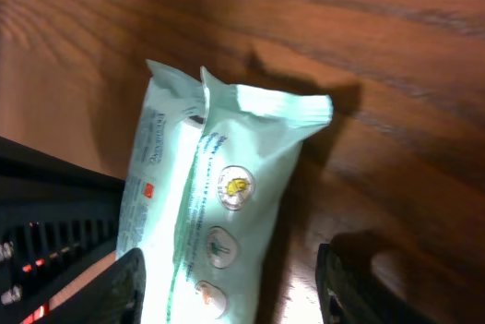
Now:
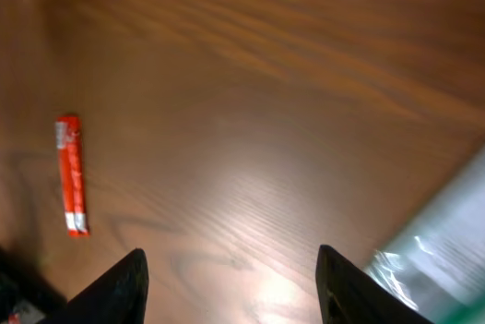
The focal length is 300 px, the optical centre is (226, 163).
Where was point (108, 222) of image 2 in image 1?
out of view
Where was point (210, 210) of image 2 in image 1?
out of view
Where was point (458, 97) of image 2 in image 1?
out of view
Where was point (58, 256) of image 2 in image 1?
out of view
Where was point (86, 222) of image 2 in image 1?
out of view
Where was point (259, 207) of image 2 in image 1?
out of view
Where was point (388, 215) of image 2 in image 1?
out of view
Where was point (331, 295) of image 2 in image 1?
on the gripper
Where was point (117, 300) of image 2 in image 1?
on the gripper
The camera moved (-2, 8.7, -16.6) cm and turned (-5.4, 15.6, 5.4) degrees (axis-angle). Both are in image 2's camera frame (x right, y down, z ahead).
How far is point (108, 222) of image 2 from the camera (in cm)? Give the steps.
Match in image 1: out of view, so can't triangulate
Depth by eye ≈ 37.2 cm
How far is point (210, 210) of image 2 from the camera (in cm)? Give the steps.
Match in image 1: out of view, so can't triangulate
Depth by eye ≈ 30.8 cm
